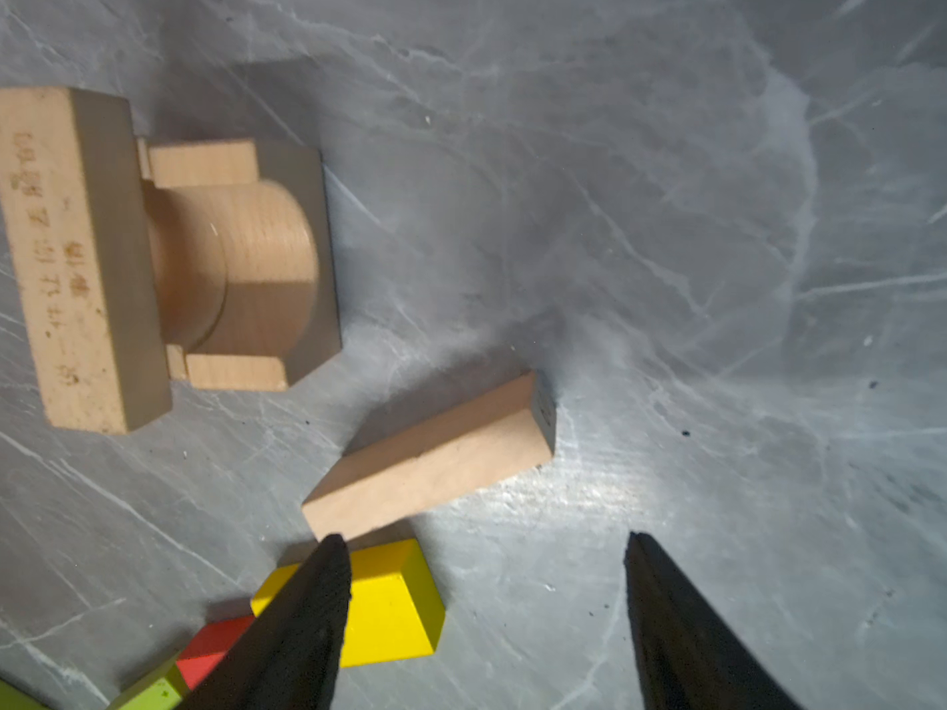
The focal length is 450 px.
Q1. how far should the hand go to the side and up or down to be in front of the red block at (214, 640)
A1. left: 10.2 centimeters, then down: 9.7 centimeters

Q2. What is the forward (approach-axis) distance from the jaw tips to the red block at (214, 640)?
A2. ~3.7 centimeters

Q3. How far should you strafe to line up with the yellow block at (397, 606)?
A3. left: 2.7 centimeters

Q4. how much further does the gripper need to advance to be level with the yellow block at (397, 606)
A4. ~2.5 centimeters

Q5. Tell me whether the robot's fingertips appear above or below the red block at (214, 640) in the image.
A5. above

